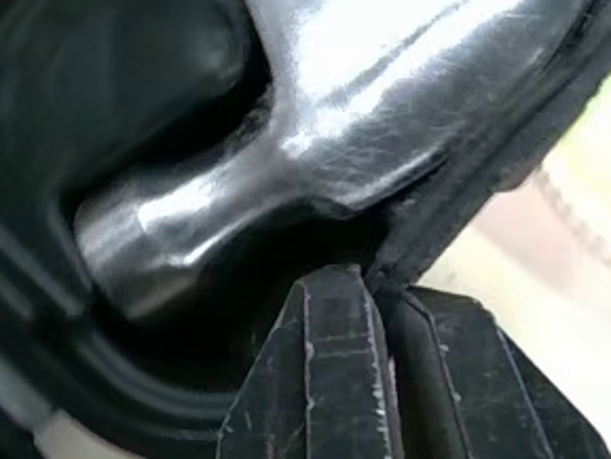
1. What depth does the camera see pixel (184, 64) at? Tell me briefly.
Roughly 107 mm from the viewpoint.
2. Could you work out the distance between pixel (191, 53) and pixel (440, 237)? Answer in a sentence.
My estimate is 40 mm.
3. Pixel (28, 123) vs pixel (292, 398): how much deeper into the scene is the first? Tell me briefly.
About 32 mm further away.
